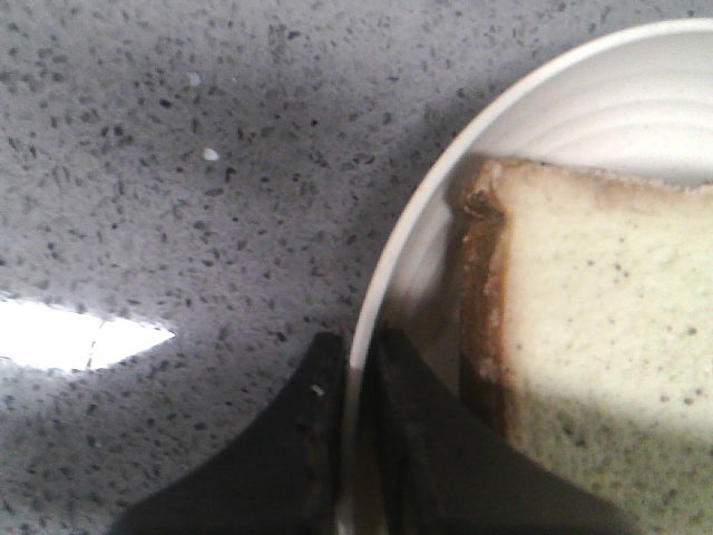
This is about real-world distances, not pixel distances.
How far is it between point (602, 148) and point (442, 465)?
10.6cm

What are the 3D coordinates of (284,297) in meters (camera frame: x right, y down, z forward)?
(-0.018, 0.013, 0.132)

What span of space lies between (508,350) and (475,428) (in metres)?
0.02

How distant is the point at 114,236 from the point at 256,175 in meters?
0.04

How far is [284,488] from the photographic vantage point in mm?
63

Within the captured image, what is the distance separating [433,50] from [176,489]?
118mm

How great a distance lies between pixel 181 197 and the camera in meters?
0.13

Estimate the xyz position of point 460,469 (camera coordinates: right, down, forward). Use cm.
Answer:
(1.3, 2.8, 6.8)

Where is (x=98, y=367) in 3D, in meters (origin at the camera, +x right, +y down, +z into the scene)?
(-0.058, 0.028, 0.123)

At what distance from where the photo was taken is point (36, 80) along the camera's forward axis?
4.78 inches

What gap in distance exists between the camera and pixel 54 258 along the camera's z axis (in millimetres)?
122

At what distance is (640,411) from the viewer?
10.0cm

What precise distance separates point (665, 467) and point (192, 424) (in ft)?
0.32

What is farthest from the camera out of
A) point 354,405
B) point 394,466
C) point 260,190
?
point 260,190

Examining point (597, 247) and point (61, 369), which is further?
point (61, 369)

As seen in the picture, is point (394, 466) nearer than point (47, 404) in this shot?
Yes

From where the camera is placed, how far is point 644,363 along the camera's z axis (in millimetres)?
101

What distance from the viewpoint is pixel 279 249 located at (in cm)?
13.2

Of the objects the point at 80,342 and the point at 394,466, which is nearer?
the point at 394,466

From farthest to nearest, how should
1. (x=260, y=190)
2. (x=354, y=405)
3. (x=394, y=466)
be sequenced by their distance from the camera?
(x=260, y=190)
(x=354, y=405)
(x=394, y=466)

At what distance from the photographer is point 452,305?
137mm

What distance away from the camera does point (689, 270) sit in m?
0.10
